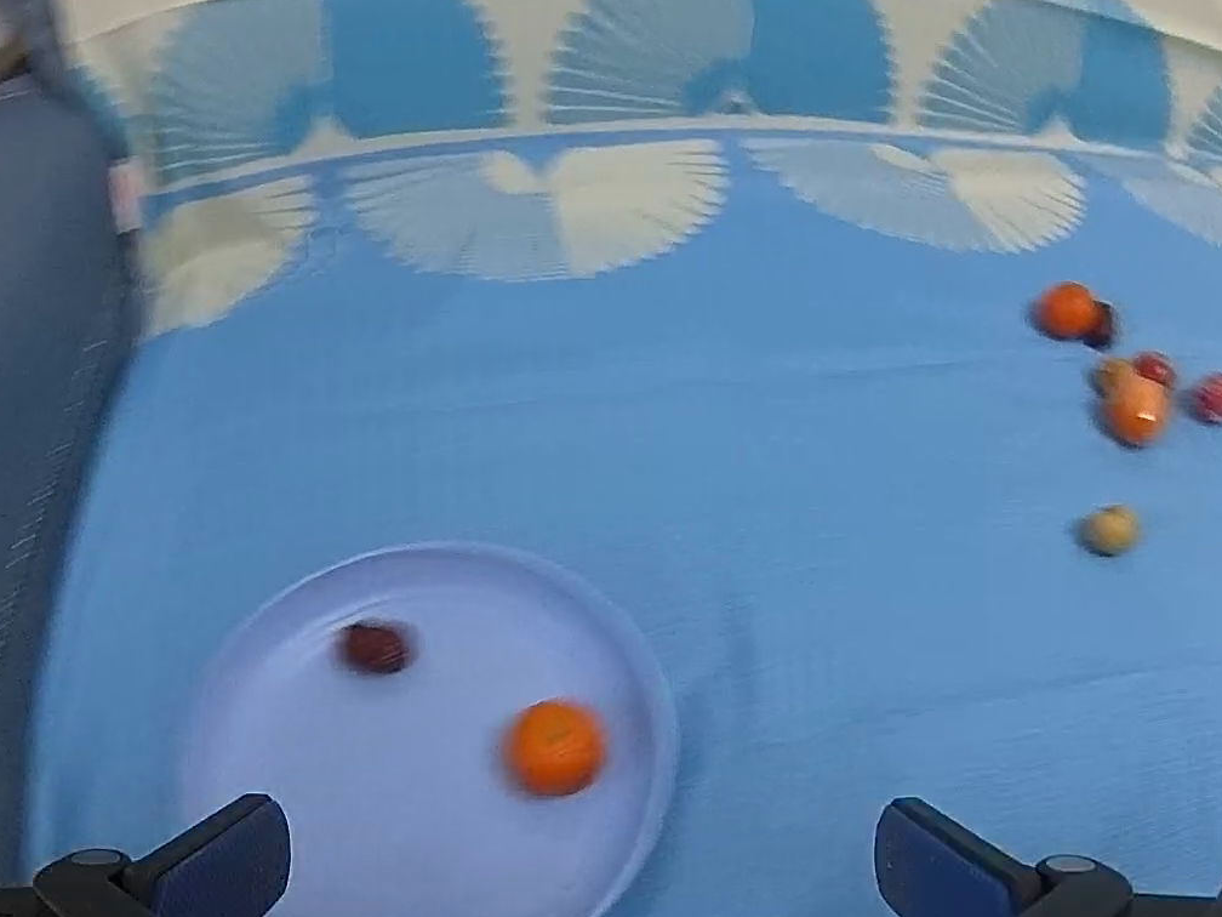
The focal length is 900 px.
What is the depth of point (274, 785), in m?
0.353
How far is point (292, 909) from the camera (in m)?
0.322
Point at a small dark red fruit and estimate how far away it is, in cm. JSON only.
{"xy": [376, 647], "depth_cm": 37.9}
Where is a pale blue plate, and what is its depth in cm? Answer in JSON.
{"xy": [325, 905], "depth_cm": 32.4}
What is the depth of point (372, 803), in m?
0.351
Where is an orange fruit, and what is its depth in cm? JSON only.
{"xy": [555, 744], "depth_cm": 33.7}
